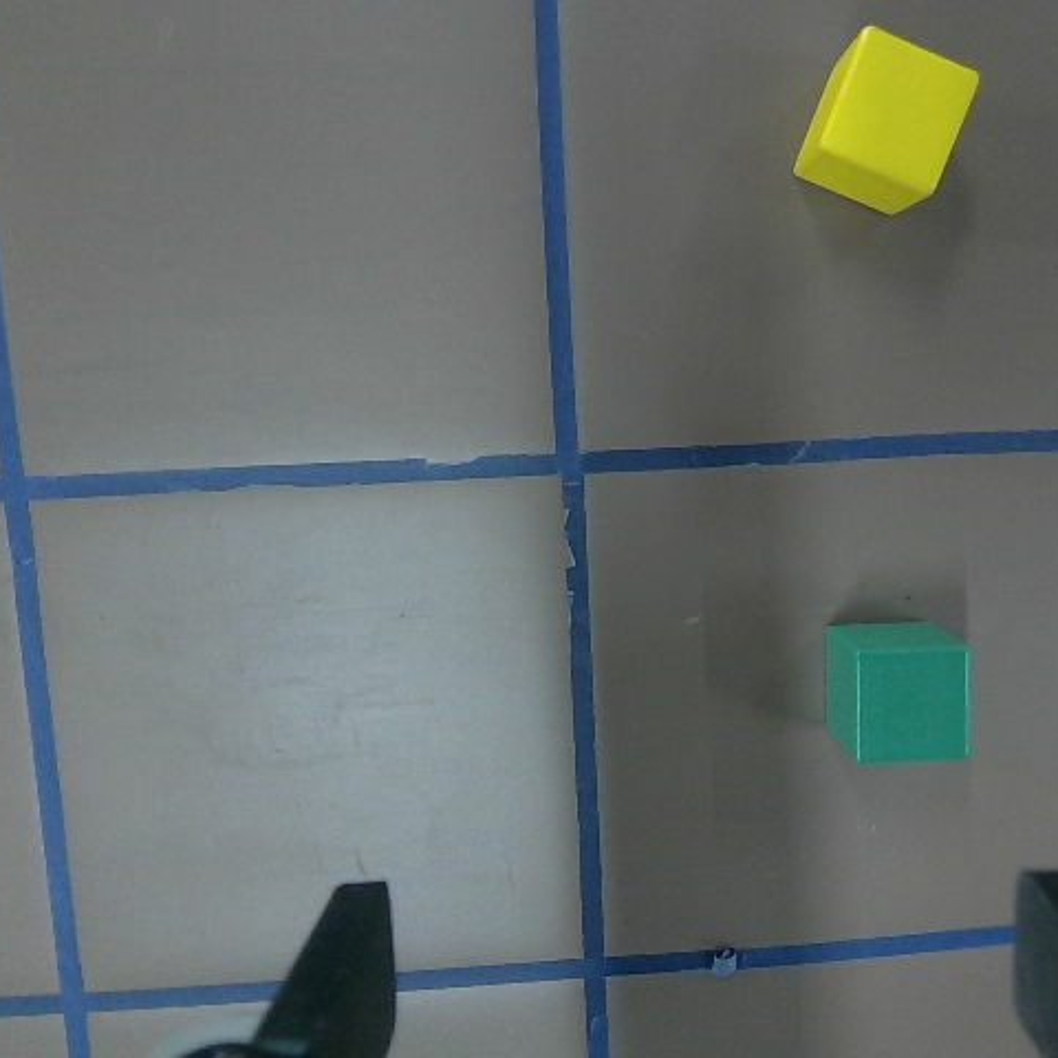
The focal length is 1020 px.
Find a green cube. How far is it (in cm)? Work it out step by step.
Pixel: (898, 677)
Opposite edges: (827, 692), (968, 692)
Apparent span = 968 - 827 = 141 px
Physical span ≈ 6.0 cm
Distance = focal length × physical span / apparent span = 1020 × 6.0 / 141 = 43.4 cm
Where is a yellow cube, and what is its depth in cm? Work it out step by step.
Pixel: (891, 109)
Opposite edges: (824, 96), (951, 150)
Apparent span = √((951 - 824)² + (150 - 96)²) = 138 px
Physical span ≈ 5.4 cm
Distance = focal length × physical span / apparent span = 1020 × 5.4 / 138 = 39.9 cm
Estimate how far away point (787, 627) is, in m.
0.464
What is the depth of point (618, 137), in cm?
43.2
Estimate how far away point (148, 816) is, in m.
0.458
